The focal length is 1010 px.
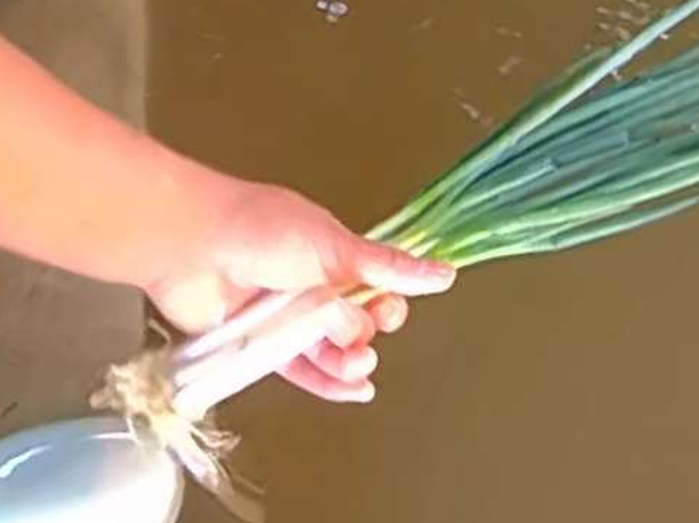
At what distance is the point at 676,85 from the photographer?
0.57 m

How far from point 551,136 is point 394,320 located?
138mm

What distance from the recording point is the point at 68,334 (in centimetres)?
55.5

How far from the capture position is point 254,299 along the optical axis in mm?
464

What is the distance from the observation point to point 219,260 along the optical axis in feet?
1.45

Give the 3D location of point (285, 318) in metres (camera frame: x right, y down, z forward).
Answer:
(-0.029, 0.026, 0.461)

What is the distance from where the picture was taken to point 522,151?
0.53 m

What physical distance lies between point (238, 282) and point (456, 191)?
0.12 metres

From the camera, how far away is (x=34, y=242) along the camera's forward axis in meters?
0.40

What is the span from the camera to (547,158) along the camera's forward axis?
0.54 m

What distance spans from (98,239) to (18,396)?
184 millimetres

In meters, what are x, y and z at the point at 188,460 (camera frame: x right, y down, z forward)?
(-0.076, 0.094, 0.485)

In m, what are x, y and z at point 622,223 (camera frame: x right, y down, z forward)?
(0.142, -0.020, 0.529)

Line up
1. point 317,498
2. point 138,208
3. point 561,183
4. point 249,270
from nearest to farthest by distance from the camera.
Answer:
point 138,208
point 249,270
point 561,183
point 317,498

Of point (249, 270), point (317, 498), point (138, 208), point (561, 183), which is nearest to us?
point (138, 208)

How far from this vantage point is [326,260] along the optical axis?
0.46 m

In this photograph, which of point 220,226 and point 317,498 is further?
point 317,498

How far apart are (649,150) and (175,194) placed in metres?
0.27

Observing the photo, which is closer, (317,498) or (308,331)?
(308,331)

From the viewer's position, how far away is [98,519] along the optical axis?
0.49 metres

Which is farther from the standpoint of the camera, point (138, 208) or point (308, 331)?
point (308, 331)

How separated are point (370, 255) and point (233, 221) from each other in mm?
67
